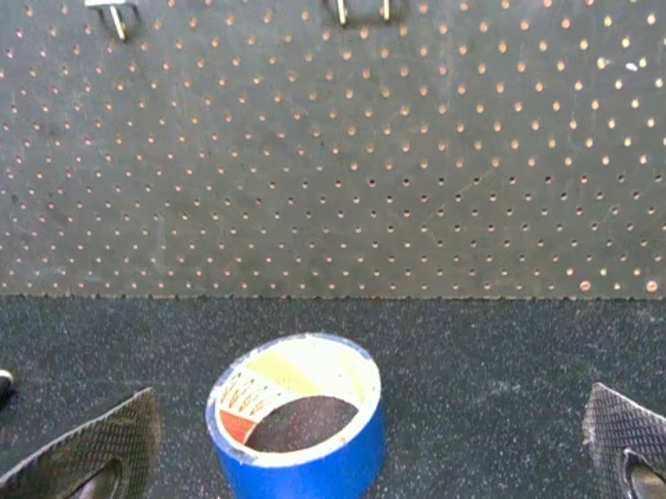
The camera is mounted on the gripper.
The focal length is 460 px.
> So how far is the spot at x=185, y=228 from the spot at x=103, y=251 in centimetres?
Approx. 8.4 centimeters
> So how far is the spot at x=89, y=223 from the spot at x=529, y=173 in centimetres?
Approx. 35.7 centimeters
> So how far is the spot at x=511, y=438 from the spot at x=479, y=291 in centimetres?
Approx. 13.4 centimeters
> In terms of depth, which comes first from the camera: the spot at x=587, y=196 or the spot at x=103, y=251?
The spot at x=587, y=196
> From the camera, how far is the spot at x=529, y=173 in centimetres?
Approx. 31.3 centimeters
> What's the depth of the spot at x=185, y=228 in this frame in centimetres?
Approx. 38.7 centimeters
